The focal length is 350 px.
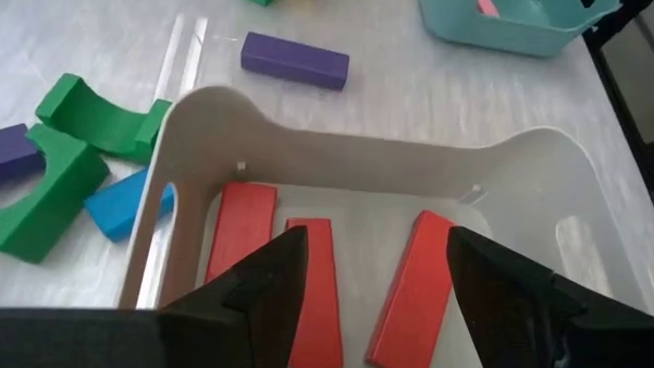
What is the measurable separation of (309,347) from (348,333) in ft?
0.079

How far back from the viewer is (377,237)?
8.12 inches

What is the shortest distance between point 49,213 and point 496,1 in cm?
39.9

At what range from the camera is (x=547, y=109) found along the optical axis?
11.52 inches

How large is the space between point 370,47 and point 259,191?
16.5 cm

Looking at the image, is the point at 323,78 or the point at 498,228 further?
the point at 323,78

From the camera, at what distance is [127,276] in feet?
0.355

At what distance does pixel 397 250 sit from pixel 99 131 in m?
0.183

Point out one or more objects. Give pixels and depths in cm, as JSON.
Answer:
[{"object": "grey tray", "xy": [343, 163], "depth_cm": 19.5}]

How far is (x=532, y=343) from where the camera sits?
0.064 metres

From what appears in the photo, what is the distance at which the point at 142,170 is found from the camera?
0.190 metres

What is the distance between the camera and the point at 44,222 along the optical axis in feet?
0.553

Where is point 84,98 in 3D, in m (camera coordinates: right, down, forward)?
(-0.135, -0.048, 0.197)

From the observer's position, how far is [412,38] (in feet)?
0.984

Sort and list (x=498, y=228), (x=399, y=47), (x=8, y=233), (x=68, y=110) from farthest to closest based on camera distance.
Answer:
(x=399, y=47) → (x=498, y=228) → (x=68, y=110) → (x=8, y=233)

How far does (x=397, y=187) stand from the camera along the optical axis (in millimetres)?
216

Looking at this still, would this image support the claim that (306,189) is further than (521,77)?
No

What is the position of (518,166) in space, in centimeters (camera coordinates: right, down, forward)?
(10.5, -1.0, 19.0)
